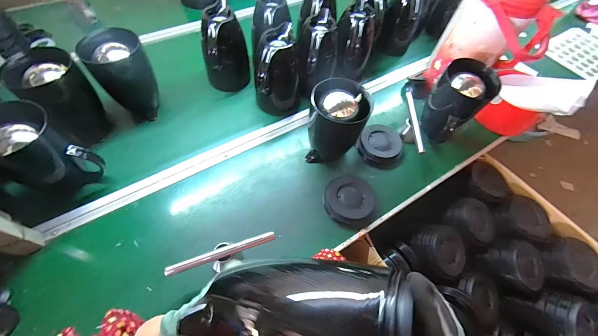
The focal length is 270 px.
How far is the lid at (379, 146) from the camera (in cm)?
71.2
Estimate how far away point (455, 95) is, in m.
0.627
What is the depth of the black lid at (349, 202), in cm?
62.1
